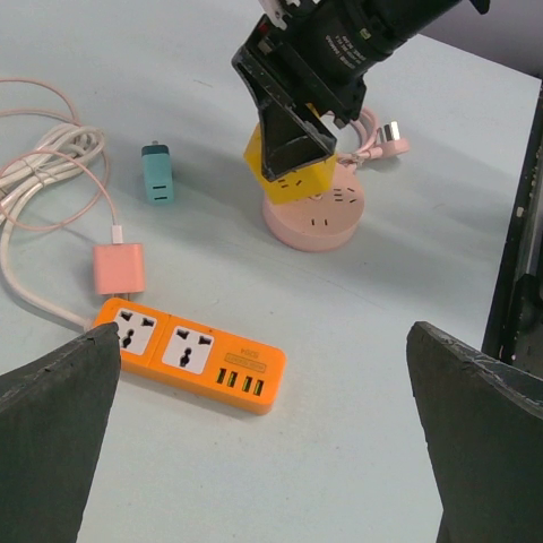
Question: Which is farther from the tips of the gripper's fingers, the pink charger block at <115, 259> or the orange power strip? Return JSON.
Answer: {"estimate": "pink charger block"}

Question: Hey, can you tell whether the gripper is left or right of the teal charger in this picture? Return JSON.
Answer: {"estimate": "right"}

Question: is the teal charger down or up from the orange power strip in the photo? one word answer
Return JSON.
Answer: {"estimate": "up"}

